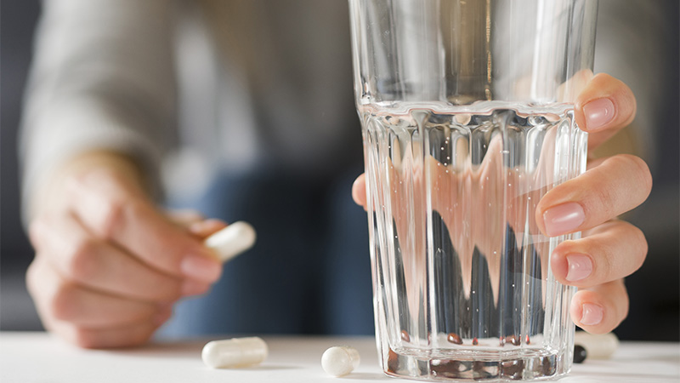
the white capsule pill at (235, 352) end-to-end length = 0.8 inches
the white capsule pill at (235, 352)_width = 0.3 inches
